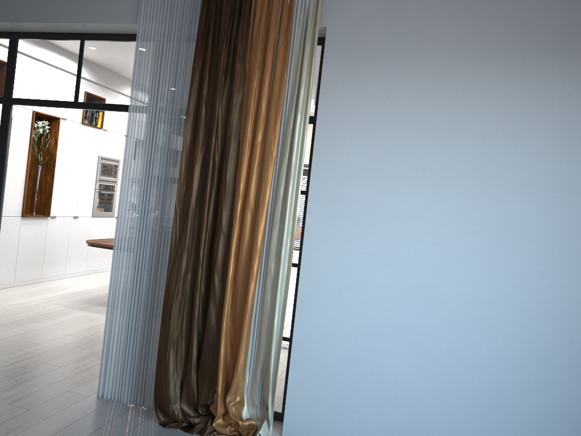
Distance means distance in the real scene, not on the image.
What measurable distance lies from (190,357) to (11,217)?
457cm

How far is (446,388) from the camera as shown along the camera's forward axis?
3035mm

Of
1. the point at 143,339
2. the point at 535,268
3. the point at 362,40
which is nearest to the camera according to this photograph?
the point at 535,268

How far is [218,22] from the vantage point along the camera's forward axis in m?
3.40

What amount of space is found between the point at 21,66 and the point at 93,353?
2552 millimetres

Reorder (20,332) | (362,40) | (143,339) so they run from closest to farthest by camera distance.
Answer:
(362,40), (143,339), (20,332)

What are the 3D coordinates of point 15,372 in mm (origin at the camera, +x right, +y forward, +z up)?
(-2127, 3884, -1291)

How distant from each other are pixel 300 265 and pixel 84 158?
18.8 feet

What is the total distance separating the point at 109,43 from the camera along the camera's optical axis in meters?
3.98

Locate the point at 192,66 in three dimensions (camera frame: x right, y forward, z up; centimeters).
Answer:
(-65, 336, 93)

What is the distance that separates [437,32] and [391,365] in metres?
2.08

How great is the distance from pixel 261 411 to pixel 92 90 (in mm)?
2749

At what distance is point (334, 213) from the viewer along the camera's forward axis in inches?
128

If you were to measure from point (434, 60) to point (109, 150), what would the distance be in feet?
21.8

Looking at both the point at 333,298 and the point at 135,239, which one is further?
the point at 135,239

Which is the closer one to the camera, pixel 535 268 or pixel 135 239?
pixel 535 268

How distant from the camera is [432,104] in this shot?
122 inches

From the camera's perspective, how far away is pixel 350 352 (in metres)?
3.19

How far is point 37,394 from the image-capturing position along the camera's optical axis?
3.53m

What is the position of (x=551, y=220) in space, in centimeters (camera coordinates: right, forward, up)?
(151, 291, -9)

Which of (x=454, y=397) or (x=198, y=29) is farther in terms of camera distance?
(x=198, y=29)

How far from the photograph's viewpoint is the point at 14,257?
22.1 feet

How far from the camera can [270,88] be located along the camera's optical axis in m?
3.32
